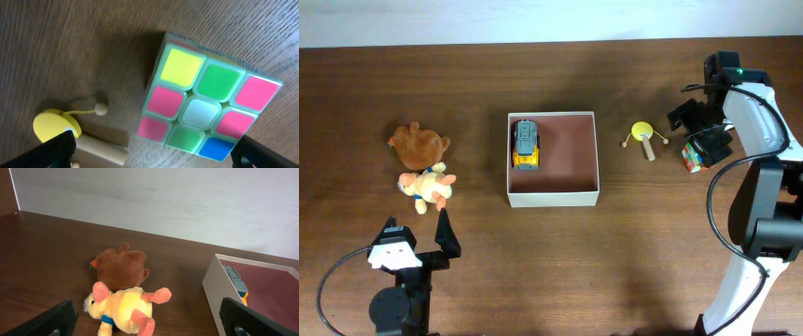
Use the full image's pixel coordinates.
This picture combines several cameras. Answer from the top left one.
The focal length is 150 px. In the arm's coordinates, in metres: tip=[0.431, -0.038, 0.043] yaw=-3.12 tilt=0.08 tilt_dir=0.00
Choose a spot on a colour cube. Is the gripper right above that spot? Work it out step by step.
Colour cube: pixel (205, 107)
Going straight down, the gripper lands at: (147, 138)
Offset right in the picture: about 0.030 m
Offset up in the picture: about 0.028 m
Picture right, in the arm's axes = (cos(yaw), sin(yaw)) = (cos(-3.12), sin(-3.12)) = (-1.000, -0.022)
Picture up, in the arm's axes = (-sin(yaw), cos(yaw)) = (0.022, -1.000)
Move = offset right * picture right + offset up * picture up = 0.030 * (-1.000, -0.022) + 0.028 * (0.022, -1.000) = (-0.029, -0.029) m
Target = tip + move = (0.431, -0.038) + (-0.029, -0.029) = (0.402, -0.067) m
Length of the move = sqrt((-0.029)^2 + (-0.029)^2) = 0.041 m
Lined up (within 0.02 m)? 0.041 >= 0.02, so no
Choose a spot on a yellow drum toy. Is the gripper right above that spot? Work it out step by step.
Yellow drum toy: pixel (53, 126)
Going straight down, the gripper lands at: (147, 138)
Offset right in the picture: about -0.101 m
Offset up in the picture: about -0.032 m, after correcting for the viewing angle (in raw pixels, the point is above the landing spot)
Picture right, in the arm's axes = (cos(yaw), sin(yaw)) = (cos(-3.12), sin(-3.12)) = (-1.000, -0.022)
Picture up, in the arm's axes = (-sin(yaw), cos(yaw)) = (0.022, -1.000)
Move = offset right * picture right + offset up * picture up = -0.101 * (-1.000, -0.022) + (-0.032) * (0.022, -1.000) = (0.100, 0.034) m
Target = tip + move = (0.431, -0.038) + (0.100, 0.034) = (0.531, -0.004) m
Length of the move = sqrt(0.100^2 + 0.034^2) = 0.106 m
Lined up (within 0.02 m)? 0.106 >= 0.02, so no
